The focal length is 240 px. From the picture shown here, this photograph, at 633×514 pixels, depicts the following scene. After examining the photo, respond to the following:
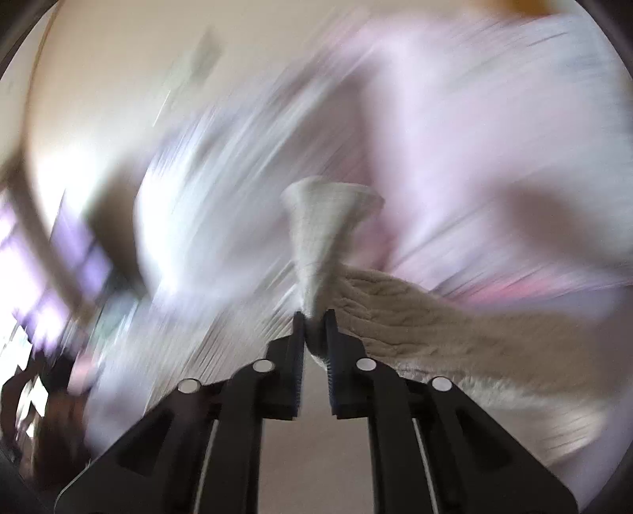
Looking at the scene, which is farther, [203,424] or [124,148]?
[124,148]

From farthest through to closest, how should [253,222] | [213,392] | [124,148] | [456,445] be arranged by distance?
[124,148]
[253,222]
[213,392]
[456,445]

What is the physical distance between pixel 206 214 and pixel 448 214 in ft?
0.891

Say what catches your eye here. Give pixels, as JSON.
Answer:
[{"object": "sweater", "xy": [435, 328]}]

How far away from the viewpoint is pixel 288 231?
0.279 m

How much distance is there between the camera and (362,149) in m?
0.243

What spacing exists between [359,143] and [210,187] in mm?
179

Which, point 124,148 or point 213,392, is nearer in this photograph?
point 213,392

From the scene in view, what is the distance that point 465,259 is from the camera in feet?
0.707

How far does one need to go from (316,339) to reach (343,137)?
0.712 feet

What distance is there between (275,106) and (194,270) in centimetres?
24.8

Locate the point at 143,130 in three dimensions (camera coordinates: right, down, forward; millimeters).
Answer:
(-378, -284, 372)

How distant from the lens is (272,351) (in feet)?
0.295

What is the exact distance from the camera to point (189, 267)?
12.79 inches

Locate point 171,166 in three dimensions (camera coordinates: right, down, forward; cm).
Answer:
(-19.5, -12.7, 26.8)

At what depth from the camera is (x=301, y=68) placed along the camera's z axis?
0.689 ft

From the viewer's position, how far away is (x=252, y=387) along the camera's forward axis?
2.60 inches

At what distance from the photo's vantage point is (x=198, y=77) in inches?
11.69
